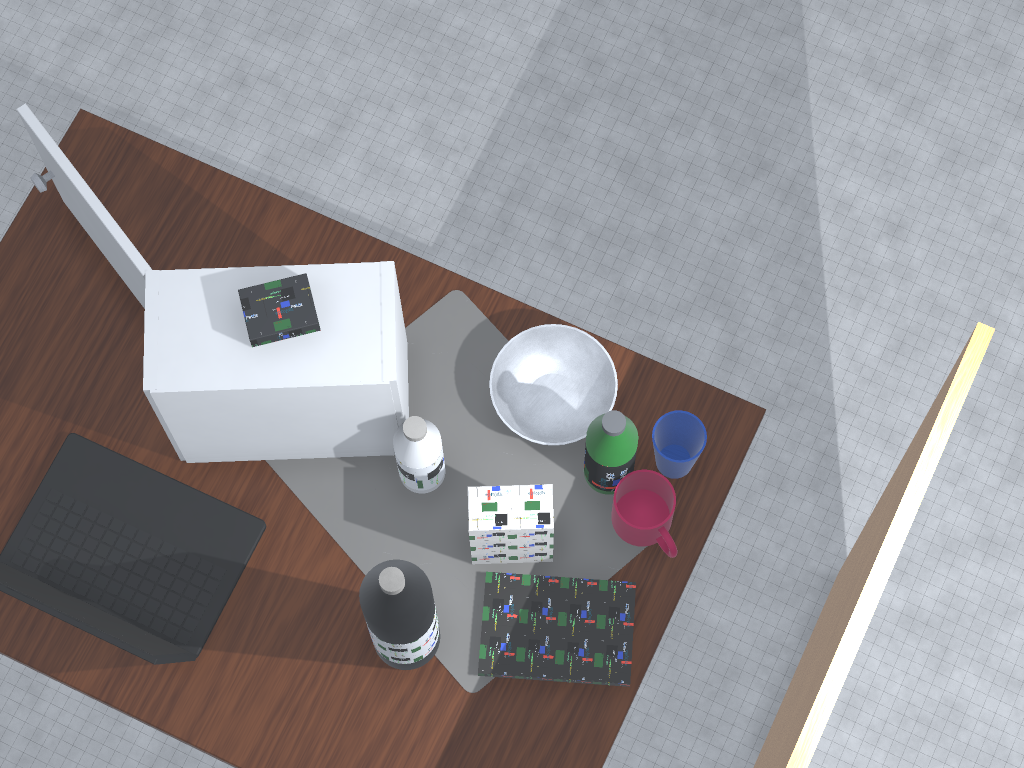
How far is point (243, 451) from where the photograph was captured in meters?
2.797

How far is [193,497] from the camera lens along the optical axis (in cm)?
280.9

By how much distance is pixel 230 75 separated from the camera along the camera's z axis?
3.731m

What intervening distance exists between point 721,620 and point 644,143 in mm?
855

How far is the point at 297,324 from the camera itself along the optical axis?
8.401 ft

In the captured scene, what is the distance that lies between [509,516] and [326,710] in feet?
1.186

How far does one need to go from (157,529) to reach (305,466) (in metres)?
0.212

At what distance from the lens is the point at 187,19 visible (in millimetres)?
3769

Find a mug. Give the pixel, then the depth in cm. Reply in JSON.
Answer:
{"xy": [645, 510], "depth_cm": 280.3}

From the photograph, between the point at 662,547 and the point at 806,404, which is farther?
the point at 806,404

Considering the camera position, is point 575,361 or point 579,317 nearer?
point 575,361

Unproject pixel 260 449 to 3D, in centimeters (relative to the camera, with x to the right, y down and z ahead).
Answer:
(-33.3, 8.7, 279.1)

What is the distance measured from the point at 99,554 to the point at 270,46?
127.5cm

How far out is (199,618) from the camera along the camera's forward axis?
275.4cm

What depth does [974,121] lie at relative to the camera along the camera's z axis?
12.097 feet

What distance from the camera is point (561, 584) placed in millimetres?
2758

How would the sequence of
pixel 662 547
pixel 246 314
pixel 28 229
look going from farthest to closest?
pixel 28 229
pixel 662 547
pixel 246 314

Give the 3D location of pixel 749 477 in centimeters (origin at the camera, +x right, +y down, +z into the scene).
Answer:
(39.2, 15.4, 347.8)
